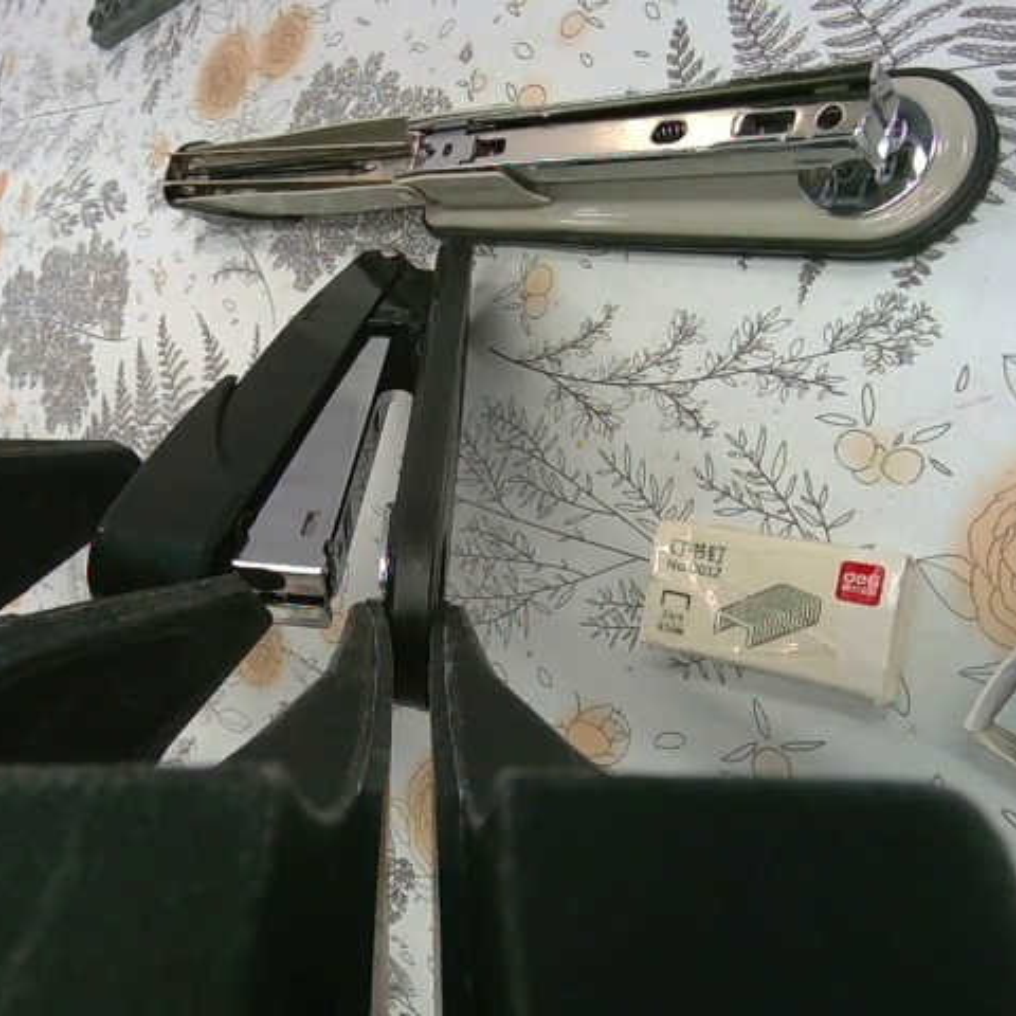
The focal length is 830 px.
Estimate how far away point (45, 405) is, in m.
0.45
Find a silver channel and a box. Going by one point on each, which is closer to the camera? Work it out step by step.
Silver channel: at (291, 559), depth: about 14.5 cm
Box: at (794, 608), depth: about 17.9 cm
Compare the depths: 14.5 < 17.9
Closer to the camera: silver channel
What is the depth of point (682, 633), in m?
0.19
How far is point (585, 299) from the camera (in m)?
0.24
